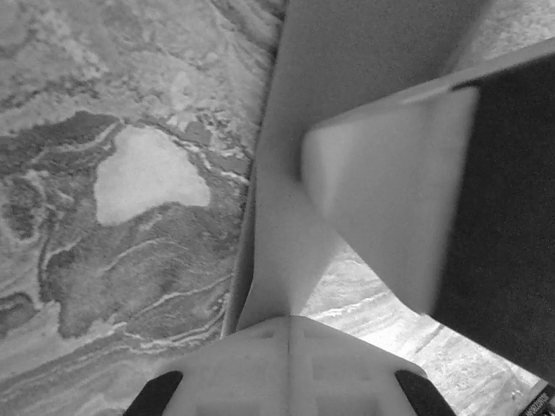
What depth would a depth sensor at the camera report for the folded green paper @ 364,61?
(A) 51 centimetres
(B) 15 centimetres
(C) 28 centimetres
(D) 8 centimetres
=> (D) 8 centimetres
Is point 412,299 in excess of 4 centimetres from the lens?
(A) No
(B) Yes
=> (B) Yes
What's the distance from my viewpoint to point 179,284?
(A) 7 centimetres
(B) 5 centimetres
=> (A) 7 centimetres
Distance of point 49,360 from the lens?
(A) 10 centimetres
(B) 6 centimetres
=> (B) 6 centimetres
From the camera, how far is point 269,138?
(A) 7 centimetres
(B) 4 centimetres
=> (A) 7 centimetres
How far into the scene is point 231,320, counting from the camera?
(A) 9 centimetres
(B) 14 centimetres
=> (A) 9 centimetres
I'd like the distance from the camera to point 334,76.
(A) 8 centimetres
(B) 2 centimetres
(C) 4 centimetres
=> (A) 8 centimetres
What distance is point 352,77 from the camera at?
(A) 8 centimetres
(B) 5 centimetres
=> (A) 8 centimetres
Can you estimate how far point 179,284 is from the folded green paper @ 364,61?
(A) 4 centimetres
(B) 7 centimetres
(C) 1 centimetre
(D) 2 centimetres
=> (B) 7 centimetres
